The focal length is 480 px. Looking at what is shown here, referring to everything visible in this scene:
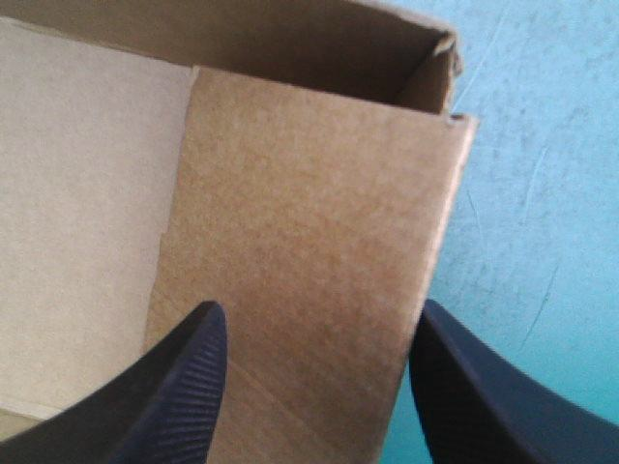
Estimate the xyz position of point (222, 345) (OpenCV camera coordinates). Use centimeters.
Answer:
(-2.1, 3.3, 11.8)

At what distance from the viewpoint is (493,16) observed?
0.649 feet

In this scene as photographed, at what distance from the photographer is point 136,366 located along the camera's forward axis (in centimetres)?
8.8

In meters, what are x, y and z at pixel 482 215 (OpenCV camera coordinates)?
(0.077, 0.003, 0.212)

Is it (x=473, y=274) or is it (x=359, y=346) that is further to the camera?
(x=473, y=274)

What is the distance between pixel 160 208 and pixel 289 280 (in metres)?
0.105

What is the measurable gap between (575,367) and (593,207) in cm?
7.4

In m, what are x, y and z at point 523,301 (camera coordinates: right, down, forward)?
(0.097, 0.041, 0.218)

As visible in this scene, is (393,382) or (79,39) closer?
(393,382)

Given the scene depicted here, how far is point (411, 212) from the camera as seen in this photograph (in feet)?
0.347

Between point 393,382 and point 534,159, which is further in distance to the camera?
point 534,159

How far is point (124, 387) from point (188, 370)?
1.3 centimetres

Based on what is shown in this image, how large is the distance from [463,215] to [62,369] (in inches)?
7.94

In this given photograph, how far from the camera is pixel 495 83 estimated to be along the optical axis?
0.202 m

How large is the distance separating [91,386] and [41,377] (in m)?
0.024

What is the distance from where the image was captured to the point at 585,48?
19.8cm

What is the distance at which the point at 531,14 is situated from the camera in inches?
7.75

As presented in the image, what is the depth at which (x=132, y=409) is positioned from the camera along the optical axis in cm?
7.4

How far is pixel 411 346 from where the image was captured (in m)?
0.116

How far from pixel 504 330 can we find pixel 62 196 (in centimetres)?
20.8

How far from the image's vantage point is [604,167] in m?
0.206
